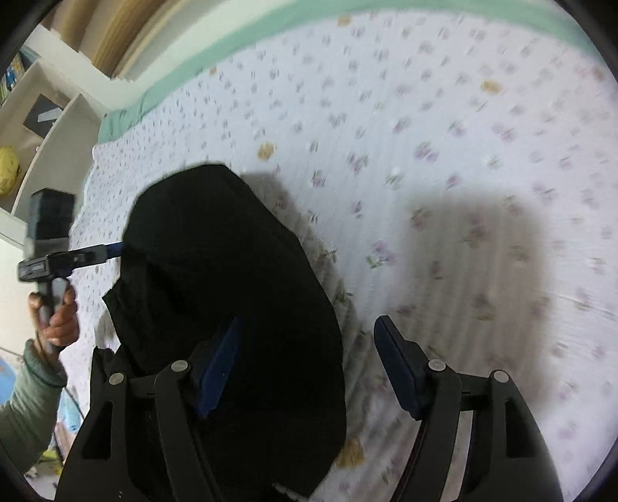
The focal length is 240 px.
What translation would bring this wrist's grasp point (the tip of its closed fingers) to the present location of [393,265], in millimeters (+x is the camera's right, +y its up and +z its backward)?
(49, 32, -3)

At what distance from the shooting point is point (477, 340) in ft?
0.34

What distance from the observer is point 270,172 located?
0.617 feet

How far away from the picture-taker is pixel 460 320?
0.11 metres

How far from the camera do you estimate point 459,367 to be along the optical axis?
10.4 centimetres

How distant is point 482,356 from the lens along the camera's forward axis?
98 mm

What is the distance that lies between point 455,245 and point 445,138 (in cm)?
7.5

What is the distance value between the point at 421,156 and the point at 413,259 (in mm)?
69

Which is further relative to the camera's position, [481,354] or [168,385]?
[481,354]

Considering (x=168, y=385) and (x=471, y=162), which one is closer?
(x=168, y=385)

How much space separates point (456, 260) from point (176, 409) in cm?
14.5

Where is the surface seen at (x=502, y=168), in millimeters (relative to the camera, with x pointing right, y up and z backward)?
(125, 57, -105)

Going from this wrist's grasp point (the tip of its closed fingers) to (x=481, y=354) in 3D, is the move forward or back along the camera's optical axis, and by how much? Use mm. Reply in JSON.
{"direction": "back", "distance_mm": 30}

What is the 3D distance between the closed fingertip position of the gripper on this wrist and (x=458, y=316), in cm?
8.6

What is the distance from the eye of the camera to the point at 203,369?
6.7 cm

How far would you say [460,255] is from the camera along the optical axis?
0.12 meters

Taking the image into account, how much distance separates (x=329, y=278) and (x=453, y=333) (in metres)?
0.08

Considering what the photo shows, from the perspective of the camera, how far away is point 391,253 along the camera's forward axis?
0.13 metres

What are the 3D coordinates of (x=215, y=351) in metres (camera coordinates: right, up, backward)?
(-0.033, -0.034, -0.077)

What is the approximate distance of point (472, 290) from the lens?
0.361 feet

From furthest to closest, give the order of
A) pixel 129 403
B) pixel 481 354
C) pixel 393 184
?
1. pixel 393 184
2. pixel 481 354
3. pixel 129 403

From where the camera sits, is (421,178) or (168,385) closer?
(168,385)

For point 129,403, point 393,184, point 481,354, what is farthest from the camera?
point 393,184

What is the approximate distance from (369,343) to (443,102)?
18.2cm

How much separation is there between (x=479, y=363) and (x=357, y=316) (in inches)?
3.23

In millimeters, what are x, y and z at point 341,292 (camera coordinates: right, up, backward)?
(21, -21, -145)

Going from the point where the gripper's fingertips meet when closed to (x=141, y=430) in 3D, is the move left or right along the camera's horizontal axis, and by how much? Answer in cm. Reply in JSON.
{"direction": "left", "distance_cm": 5.7}
